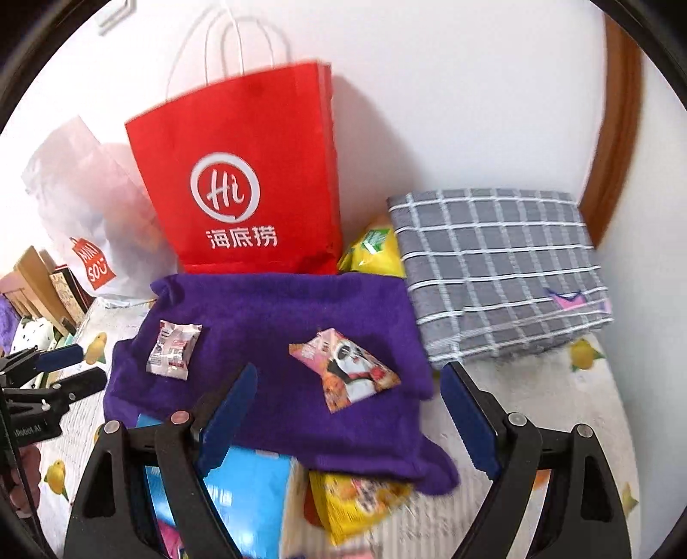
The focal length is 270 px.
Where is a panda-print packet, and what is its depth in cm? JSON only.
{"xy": [351, 373], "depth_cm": 21.5}
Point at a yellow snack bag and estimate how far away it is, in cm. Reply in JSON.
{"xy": [375, 253], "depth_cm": 32.5}
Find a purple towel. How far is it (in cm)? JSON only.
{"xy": [251, 317], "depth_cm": 31.4}
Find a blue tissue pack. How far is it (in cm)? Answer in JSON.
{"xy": [247, 489], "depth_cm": 13.4}
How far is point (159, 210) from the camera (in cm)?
25.7
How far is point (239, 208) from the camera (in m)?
0.260
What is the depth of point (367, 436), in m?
0.212
